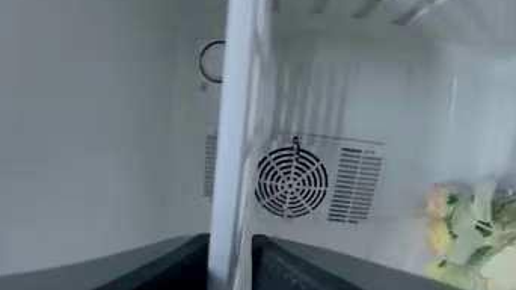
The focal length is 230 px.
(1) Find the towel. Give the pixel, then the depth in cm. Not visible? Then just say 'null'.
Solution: null
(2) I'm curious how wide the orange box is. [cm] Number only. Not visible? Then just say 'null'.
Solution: null
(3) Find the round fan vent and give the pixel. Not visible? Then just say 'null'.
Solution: column 293, row 182
